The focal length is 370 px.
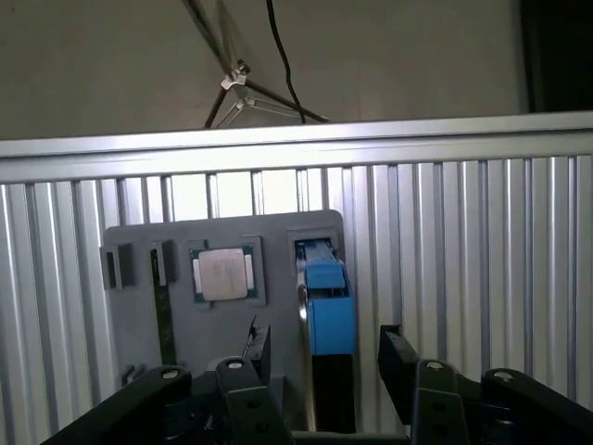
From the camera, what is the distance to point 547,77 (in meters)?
1.076

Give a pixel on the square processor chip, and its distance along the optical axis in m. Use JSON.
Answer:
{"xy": [224, 273], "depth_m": 0.302}

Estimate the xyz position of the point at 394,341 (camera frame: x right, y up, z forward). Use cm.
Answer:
(3.7, -4.3, 13.8)

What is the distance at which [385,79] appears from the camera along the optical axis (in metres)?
1.091

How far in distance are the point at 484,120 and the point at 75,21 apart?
4.141 ft

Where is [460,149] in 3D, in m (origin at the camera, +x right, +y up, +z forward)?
(0.145, 0.069, 0.321)

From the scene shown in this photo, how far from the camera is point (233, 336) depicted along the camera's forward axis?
12.54 inches

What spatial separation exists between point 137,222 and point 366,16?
1.048 meters

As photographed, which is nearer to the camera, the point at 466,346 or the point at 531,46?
the point at 466,346

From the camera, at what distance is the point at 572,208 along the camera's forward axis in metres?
0.326

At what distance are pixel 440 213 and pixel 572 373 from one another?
19.1 centimetres

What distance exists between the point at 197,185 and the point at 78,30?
1.126 m

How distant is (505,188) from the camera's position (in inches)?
12.75

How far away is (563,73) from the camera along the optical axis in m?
1.046

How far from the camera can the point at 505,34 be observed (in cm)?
109.2

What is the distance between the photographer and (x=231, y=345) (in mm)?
319
